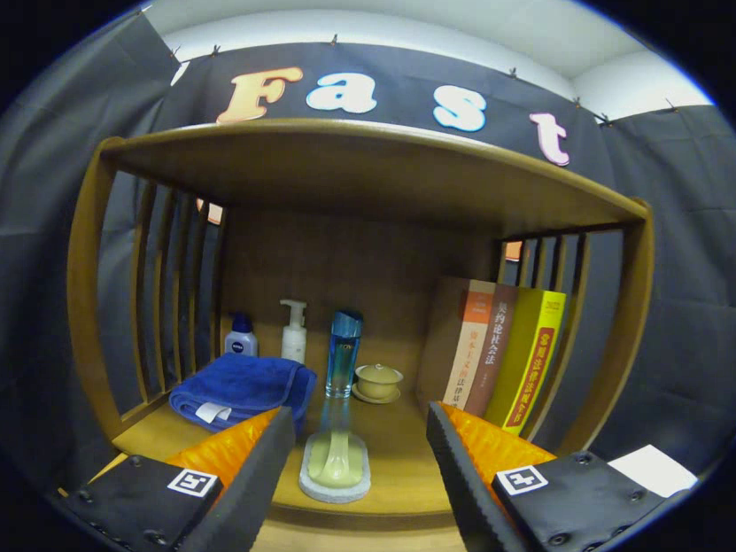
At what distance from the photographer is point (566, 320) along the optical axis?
315 mm

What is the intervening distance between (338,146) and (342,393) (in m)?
0.46

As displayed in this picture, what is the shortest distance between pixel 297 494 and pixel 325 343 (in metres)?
0.36

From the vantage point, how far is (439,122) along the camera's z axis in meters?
0.88

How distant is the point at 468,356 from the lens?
0.38 metres

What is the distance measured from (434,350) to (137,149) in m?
0.55

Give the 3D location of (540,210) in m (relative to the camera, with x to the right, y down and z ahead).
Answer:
(0.224, -0.102, 0.322)

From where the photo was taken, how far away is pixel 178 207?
36.5 cm

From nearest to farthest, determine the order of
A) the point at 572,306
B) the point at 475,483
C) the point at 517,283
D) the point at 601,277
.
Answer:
the point at 475,483, the point at 572,306, the point at 517,283, the point at 601,277

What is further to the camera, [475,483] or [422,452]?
[422,452]

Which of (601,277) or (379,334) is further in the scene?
(601,277)

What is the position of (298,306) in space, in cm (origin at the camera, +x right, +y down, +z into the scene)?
(-12.7, 6.2, 51.5)

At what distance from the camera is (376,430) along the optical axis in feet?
1.29

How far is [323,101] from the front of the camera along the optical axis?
0.84 meters

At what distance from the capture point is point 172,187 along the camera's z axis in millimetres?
334

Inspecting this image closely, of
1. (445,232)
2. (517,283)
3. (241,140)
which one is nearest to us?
(241,140)

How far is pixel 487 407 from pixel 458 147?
41.1 cm

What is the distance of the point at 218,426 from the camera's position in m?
0.29

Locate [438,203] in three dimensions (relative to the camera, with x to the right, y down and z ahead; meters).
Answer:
(0.099, -0.117, 0.387)

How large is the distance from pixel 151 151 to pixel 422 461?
0.55 metres

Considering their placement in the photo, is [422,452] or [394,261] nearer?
[422,452]

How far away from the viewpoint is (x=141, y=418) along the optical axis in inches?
10.44

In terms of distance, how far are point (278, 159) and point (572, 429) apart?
1.577 ft
